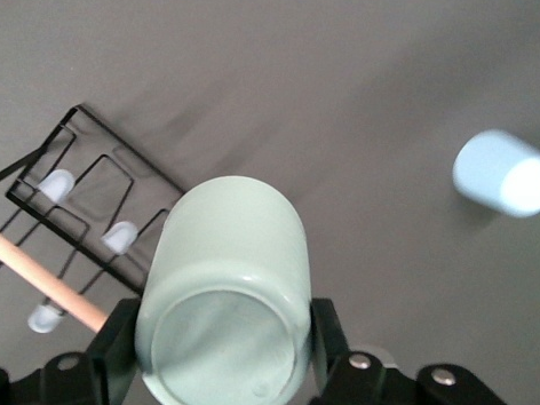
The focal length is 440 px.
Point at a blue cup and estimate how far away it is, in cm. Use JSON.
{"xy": [506, 174], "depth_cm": 42.6}
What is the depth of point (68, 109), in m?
0.46
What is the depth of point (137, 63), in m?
0.45
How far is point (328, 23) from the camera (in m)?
0.45
